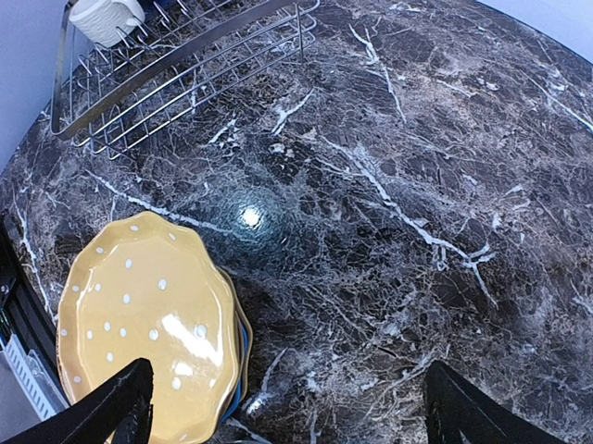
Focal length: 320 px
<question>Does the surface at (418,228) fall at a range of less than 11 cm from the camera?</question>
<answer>No</answer>
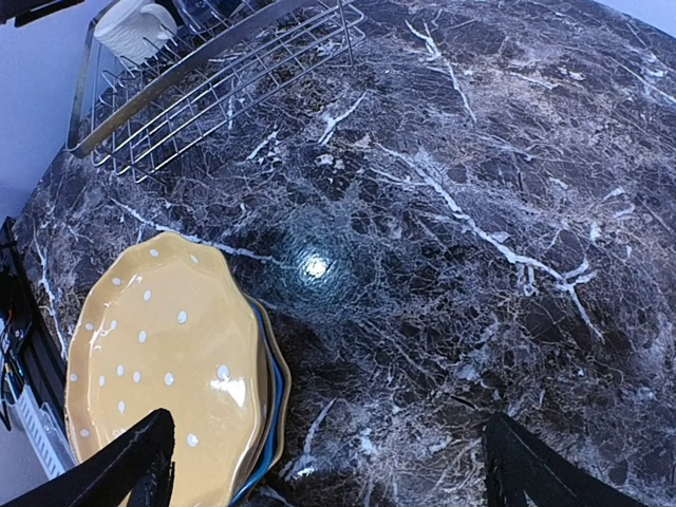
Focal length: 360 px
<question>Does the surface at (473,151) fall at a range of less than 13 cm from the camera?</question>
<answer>No</answer>
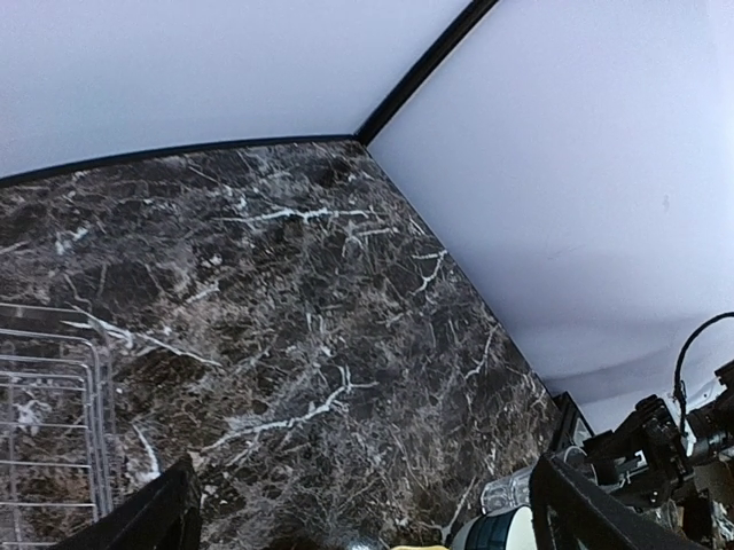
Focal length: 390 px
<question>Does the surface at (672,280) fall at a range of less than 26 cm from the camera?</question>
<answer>No</answer>
